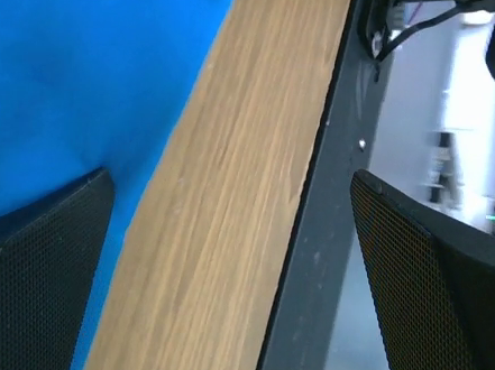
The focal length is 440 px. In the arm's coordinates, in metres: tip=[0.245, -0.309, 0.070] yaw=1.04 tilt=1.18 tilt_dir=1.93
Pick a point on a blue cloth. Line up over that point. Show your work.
Blue cloth: at (30, 17)
Where the gripper would land: (151, 168)
Offset right in the image ≈ -0.053 m
Offset up in the image ≈ 0.050 m
Image right, in the arm's axes = (cos(yaw), sin(yaw)) = (cos(1.04), sin(1.04)) = (0.506, 0.862)
Image up, in the arm's axes = (-sin(yaw), cos(yaw)) = (-0.862, 0.506)
Move = offset right × image right + offset up × image up = -0.053 × (0.506, 0.862) + 0.050 × (-0.862, 0.506) = (-0.070, -0.020) m
Target = tip + move = (0.245, -0.309) + (-0.070, -0.020) = (0.175, -0.329) m
Length of the move = √((-0.070)² + (-0.020)²) = 0.073 m
Lined up to begin with (within 0.02 m)? 0.073 ≥ 0.02, so no
